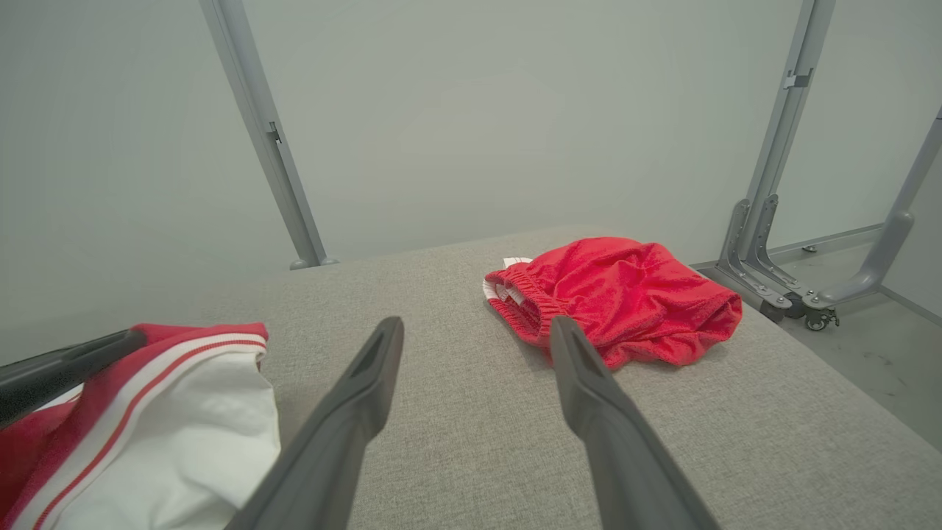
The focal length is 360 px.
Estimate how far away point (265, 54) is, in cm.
55.5
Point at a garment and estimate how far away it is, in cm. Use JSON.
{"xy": [145, 453], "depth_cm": 17.2}
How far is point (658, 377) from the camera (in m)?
0.244
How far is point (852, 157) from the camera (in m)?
0.813
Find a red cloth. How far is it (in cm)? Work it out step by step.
Pixel: (652, 311)
Edges: (496, 309), (738, 296)
Size in the image = sqrt((738 - 496)^2 + (309 - 296)^2) = 242 px
Real size ≈ 17.2 cm
Distance = focal length * real size / size in the image = 360 * 17.2 / 242 = 25.6 cm
